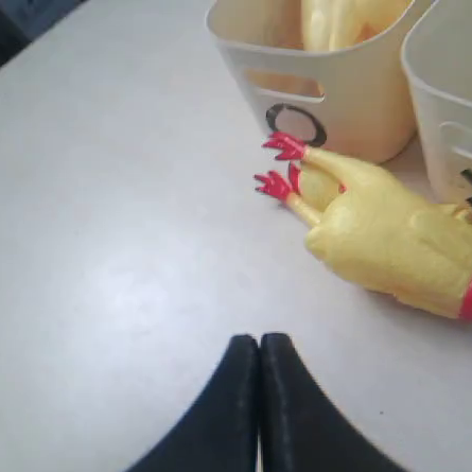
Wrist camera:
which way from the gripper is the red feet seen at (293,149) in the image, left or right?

right

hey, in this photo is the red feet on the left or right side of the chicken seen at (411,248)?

left

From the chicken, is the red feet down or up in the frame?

up

